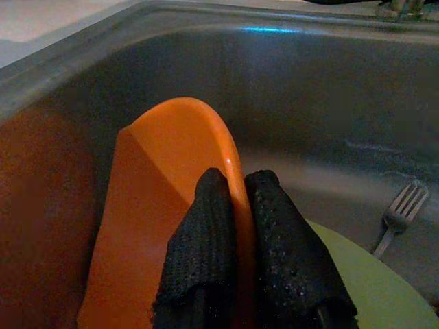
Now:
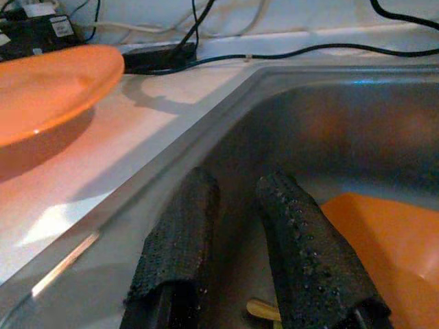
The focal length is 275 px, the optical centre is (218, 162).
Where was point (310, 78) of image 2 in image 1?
[202, 19]
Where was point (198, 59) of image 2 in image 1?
out of view
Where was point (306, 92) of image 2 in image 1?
[196, 37]
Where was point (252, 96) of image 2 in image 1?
[116, 37]
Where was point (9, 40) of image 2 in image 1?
out of view
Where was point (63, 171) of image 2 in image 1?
out of view
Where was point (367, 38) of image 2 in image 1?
out of view
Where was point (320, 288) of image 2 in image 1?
on the gripper
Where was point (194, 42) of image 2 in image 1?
out of view
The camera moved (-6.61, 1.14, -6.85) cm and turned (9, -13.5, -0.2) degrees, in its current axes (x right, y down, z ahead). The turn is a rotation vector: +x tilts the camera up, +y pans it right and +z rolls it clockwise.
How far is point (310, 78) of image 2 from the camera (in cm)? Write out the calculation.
Match in image 1: (202, 19)
Lens distortion: small
Without the rotation = (202, 19) rotated by (-9, 13.5, 0.2) degrees = (267, 69)
Parallax in x = 267 - 310 = -43 px
Pixels from centre = 267 - 218 = 49 px
Depth = (focal length * move right - pixels from centre * move ahead) / parallax = (275 * (-6.61) - 49 * (-6.85)) / (-43) = (-1817.75 - (-335.65)) / (-43) = -1482.1 / (-43) = 34.5 cm
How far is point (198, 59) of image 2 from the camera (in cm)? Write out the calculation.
Match in image 1: out of view, so can't triangulate
Estimated depth: about 47.3 cm
